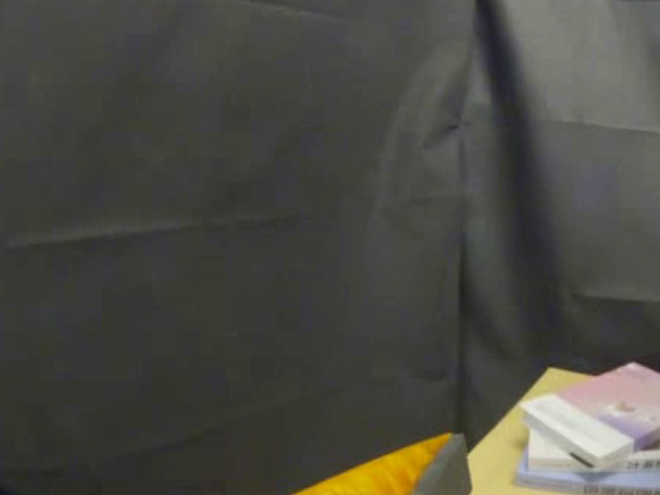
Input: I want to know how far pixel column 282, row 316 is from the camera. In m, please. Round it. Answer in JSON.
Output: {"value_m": 1.00}
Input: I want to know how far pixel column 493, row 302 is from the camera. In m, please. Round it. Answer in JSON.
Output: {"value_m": 1.17}
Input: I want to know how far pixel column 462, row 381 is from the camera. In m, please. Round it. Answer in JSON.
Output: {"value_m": 1.26}
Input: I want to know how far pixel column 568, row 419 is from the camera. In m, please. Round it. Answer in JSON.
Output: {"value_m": 0.61}
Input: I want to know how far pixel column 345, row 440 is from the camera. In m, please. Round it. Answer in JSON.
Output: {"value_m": 1.11}
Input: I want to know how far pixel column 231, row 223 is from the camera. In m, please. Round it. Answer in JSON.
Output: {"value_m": 0.90}
